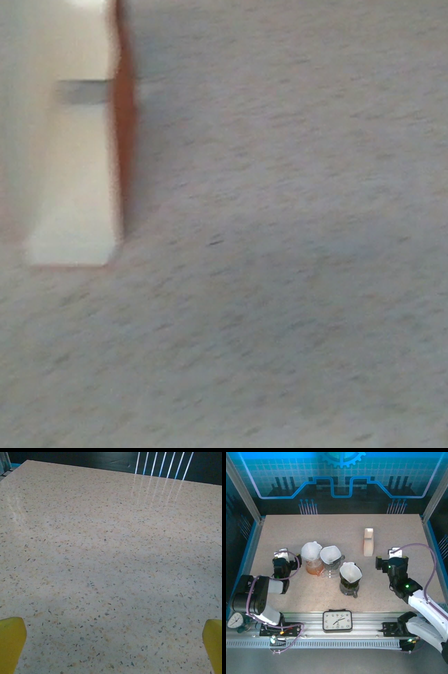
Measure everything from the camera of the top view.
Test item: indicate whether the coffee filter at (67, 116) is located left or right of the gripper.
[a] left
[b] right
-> a
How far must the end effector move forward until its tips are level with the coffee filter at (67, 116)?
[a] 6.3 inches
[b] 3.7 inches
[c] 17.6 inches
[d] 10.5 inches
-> d
